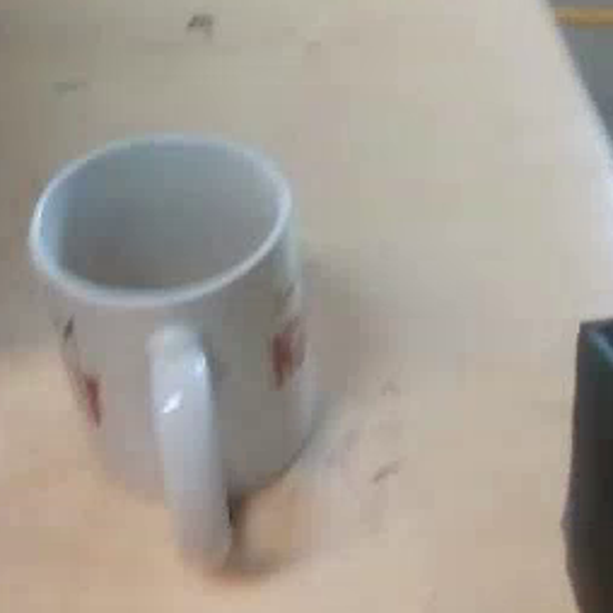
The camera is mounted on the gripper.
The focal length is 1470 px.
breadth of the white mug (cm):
7.5
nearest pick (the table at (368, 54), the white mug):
white mug
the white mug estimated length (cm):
13.8
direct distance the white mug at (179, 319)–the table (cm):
27.4
